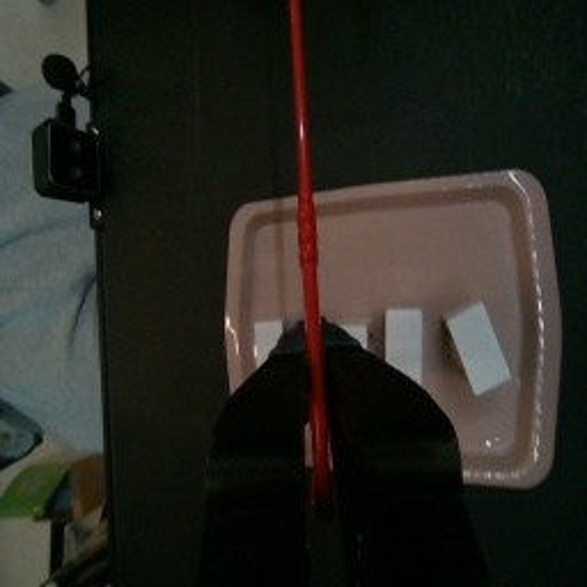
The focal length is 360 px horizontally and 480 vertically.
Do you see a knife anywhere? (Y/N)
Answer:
N.
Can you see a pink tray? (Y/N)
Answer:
Y.
